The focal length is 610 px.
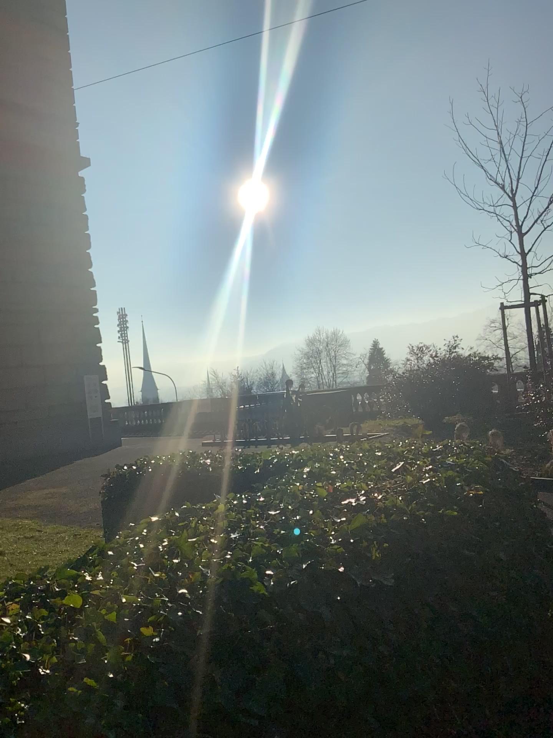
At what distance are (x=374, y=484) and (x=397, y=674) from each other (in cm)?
83

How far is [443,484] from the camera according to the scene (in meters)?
2.52

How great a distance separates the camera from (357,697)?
145 cm

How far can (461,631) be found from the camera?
1.87m

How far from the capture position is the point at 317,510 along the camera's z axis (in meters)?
2.05

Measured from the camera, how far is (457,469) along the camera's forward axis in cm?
278

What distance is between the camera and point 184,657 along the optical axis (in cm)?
122

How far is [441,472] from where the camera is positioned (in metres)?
2.68

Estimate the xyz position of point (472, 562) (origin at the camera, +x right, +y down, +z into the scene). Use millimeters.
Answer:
(697, 711, 2164)

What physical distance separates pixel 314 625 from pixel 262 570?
201 millimetres

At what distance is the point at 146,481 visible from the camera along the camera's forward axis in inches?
180

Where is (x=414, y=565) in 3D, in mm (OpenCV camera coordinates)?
(443, 648, 1945)

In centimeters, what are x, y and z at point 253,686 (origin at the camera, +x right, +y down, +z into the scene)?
(-4, 66, 125)

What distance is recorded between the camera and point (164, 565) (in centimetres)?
164

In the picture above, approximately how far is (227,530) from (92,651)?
30.2 inches
